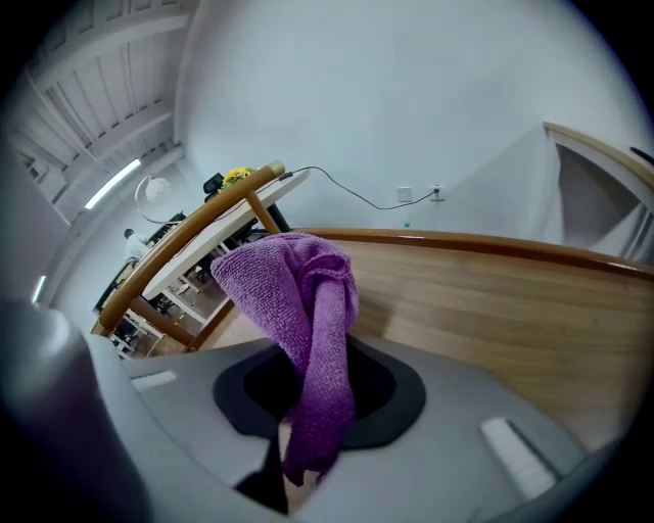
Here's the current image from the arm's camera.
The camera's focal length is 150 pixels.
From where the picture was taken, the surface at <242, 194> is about 214 mm away.
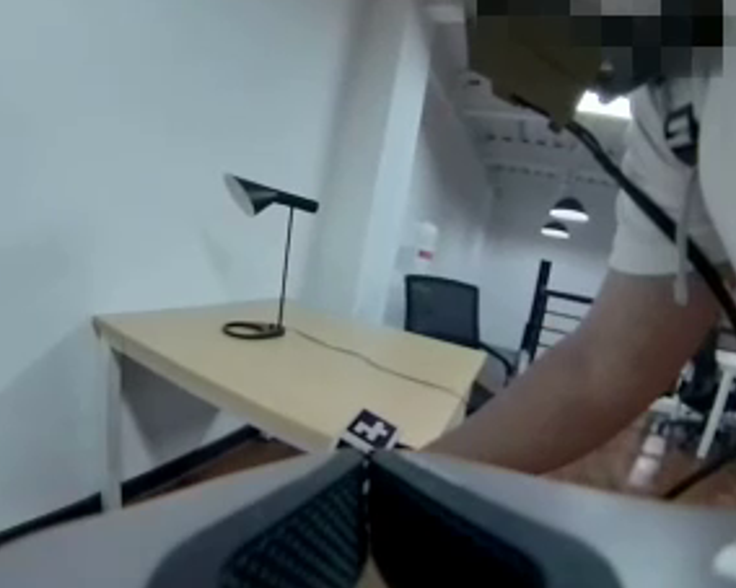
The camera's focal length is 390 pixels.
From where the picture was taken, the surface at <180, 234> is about 1157 mm away.
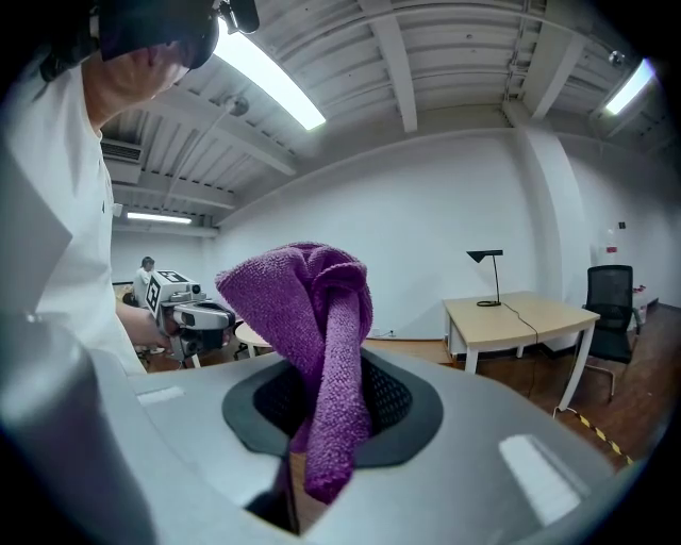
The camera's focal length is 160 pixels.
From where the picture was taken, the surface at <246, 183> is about 2498 mm away.
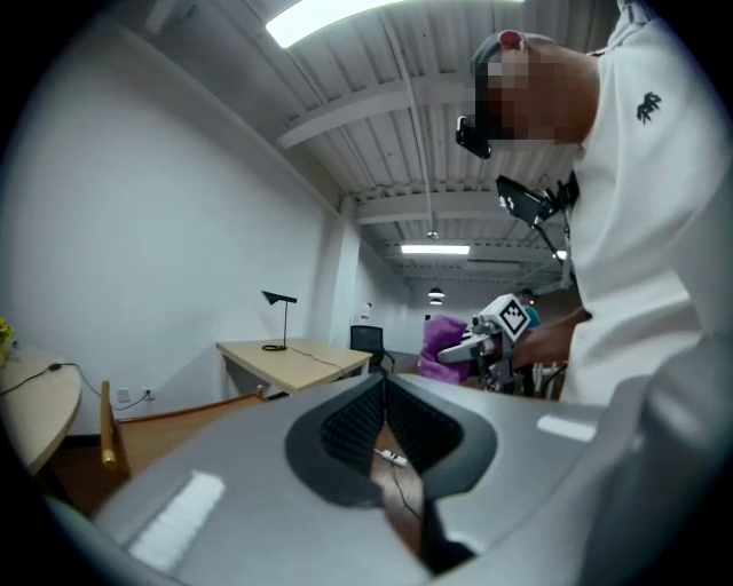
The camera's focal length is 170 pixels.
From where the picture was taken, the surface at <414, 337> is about 4634 mm away.
